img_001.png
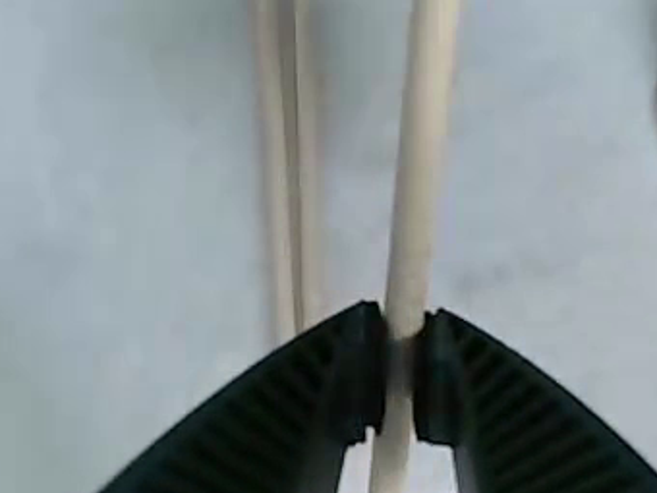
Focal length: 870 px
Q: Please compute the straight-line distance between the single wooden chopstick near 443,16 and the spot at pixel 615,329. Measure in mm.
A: 139 millimeters
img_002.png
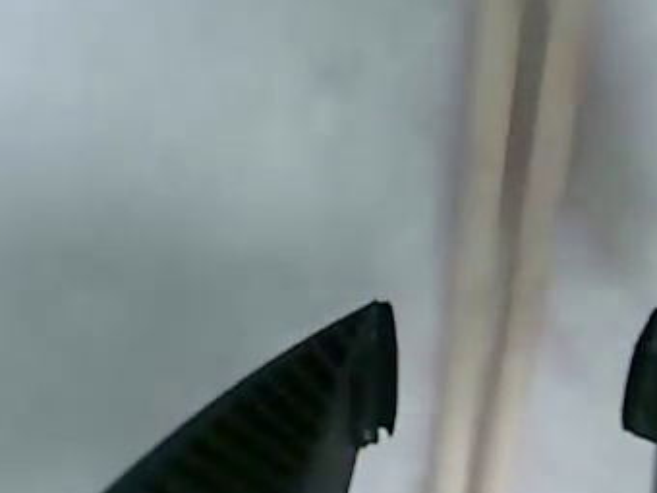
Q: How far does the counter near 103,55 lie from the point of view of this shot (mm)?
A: 147 millimeters
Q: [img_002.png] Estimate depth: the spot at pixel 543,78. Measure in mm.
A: 141 millimeters
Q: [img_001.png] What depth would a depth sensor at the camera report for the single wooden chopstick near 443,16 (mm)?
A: 124 millimeters
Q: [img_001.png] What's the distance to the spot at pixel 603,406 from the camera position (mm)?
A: 234 millimeters
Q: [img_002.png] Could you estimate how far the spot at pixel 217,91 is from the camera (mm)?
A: 146 millimeters
